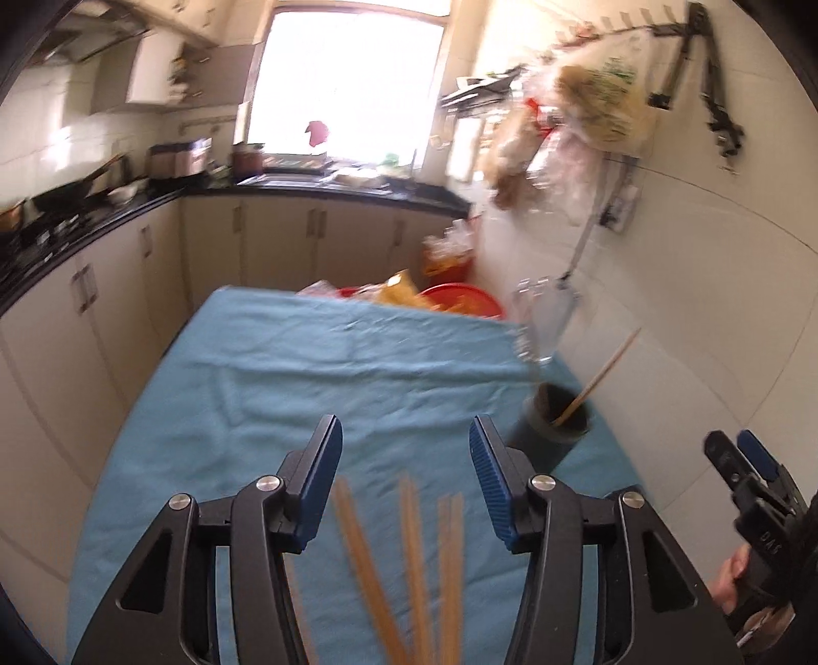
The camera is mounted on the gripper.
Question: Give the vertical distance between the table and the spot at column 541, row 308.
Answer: ~10.3 centimetres

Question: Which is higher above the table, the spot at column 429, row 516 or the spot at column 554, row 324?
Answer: the spot at column 554, row 324

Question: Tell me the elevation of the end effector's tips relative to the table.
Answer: ~19.0 centimetres

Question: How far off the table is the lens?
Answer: ~29.0 centimetres

